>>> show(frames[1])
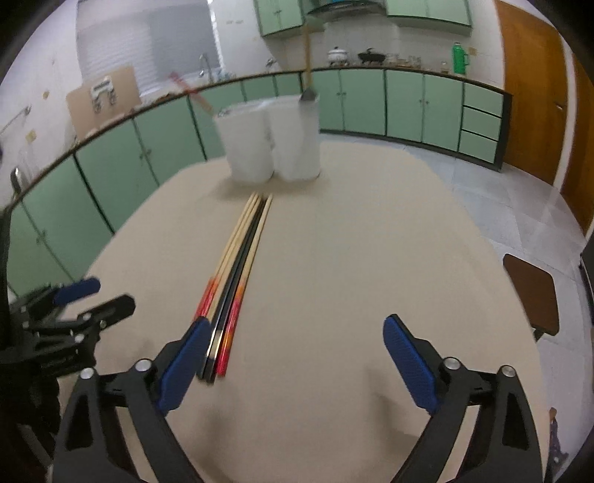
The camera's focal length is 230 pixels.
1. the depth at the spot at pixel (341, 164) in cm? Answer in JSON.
{"value_cm": 35}
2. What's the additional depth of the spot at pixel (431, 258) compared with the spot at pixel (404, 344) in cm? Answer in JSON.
{"value_cm": 10}
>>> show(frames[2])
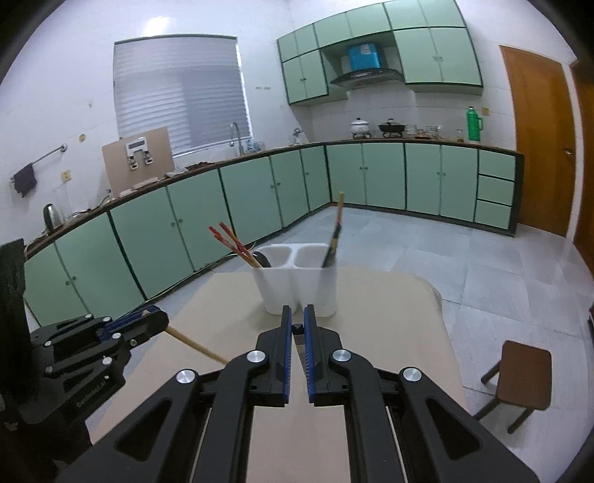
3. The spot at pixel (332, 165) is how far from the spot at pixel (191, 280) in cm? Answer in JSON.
{"value_cm": 189}
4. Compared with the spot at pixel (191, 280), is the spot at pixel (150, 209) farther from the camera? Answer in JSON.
{"value": false}
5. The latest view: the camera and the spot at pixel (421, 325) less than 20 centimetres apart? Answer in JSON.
{"value": false}
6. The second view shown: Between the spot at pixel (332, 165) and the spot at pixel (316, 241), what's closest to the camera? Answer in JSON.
{"value": "spot at pixel (316, 241)"}
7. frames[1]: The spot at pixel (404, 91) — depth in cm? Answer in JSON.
{"value_cm": 145}
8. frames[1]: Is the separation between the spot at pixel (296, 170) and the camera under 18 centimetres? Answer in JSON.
{"value": false}
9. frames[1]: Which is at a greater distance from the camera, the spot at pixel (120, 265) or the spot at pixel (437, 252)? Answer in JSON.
{"value": "spot at pixel (120, 265)"}
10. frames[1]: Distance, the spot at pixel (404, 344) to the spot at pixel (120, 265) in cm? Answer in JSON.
{"value_cm": 33}
